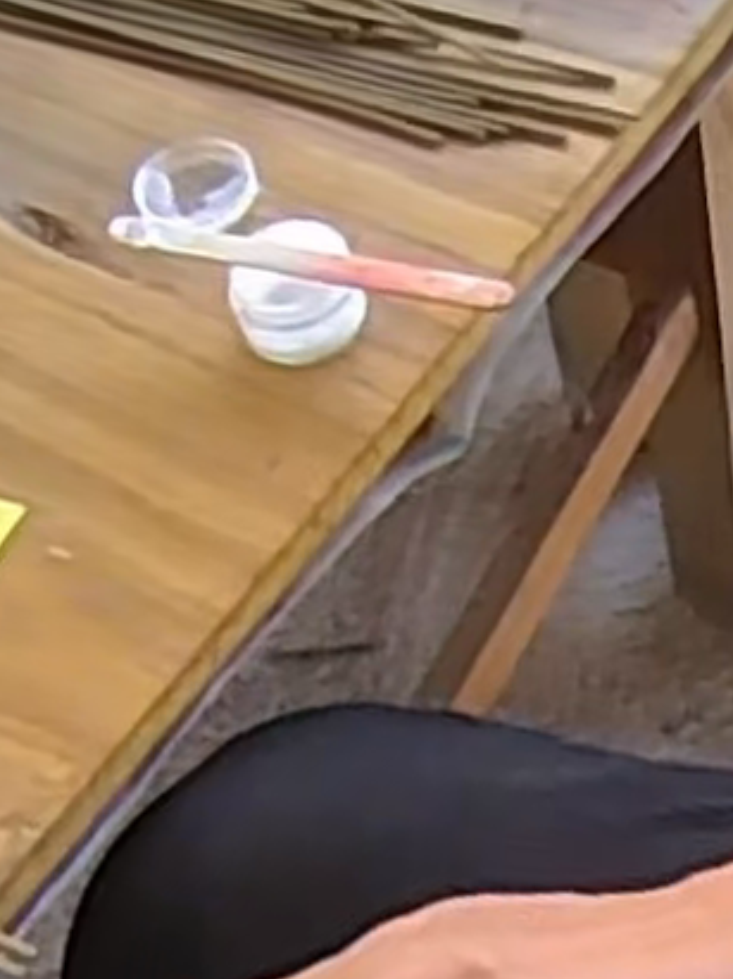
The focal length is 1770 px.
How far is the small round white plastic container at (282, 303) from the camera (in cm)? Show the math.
Opposite edges: (295, 217), (295, 368)
Real size: about 4.4 cm
Size in the image = 368 - 217 = 151 px
Depth = focal length * real size / size in the image = 1770 * 4.4 / 151 = 51.6 cm
